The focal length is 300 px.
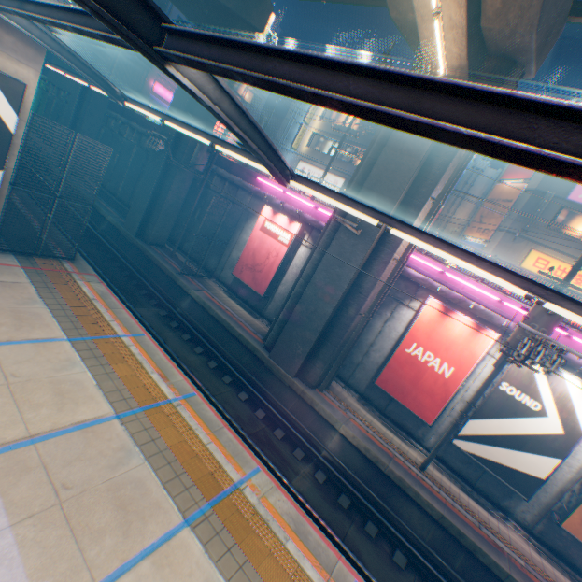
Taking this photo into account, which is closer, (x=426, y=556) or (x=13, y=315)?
(x=13, y=315)

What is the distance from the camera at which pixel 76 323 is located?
914cm

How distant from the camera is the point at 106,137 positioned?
88.2ft

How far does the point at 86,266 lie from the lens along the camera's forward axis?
41.5 feet

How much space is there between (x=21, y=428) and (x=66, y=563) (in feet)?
8.76

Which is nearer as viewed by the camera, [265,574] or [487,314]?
[265,574]

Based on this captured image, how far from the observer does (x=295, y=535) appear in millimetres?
6491

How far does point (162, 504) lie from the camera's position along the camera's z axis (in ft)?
18.7

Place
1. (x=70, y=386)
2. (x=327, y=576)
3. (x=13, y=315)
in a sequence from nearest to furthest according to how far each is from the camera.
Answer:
(x=327, y=576), (x=70, y=386), (x=13, y=315)

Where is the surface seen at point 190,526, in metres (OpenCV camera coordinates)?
(-1.89, 4.42, 5.64)

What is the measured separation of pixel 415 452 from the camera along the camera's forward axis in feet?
39.6

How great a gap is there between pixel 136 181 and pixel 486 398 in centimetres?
2681

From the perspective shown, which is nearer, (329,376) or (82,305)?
(82,305)

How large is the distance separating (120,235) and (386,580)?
2151 centimetres

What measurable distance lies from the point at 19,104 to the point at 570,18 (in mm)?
16759

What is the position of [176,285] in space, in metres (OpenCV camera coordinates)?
(-6.43, -0.32, 16.78)

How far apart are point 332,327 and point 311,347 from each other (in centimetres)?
122

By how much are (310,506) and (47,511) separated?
6257 millimetres

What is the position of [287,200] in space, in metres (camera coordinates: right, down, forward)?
(-0.21, -5.16, 16.98)

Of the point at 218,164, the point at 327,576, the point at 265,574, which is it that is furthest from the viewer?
the point at 218,164

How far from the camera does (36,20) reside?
17.4 feet

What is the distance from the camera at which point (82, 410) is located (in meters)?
6.65

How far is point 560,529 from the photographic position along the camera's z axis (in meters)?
10.1
